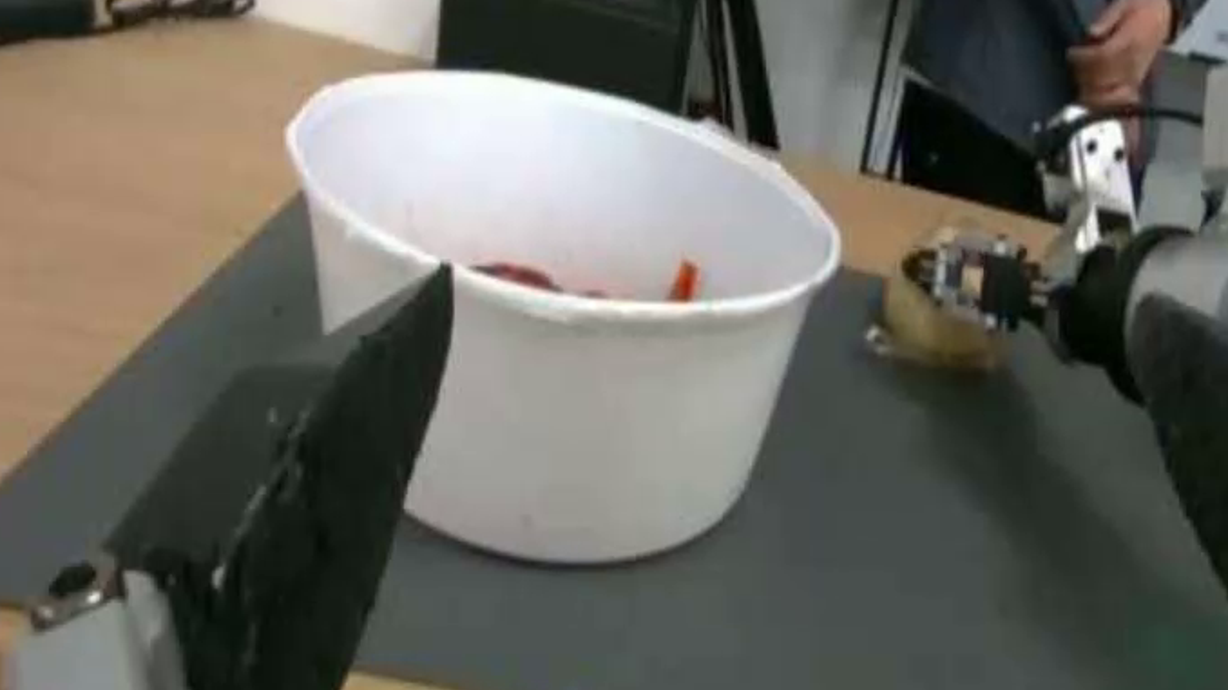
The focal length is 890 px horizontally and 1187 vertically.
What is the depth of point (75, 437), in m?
0.323
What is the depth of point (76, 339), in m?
0.378
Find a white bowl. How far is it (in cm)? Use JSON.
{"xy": [598, 426], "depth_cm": 30.4}
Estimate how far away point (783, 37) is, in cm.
302.0
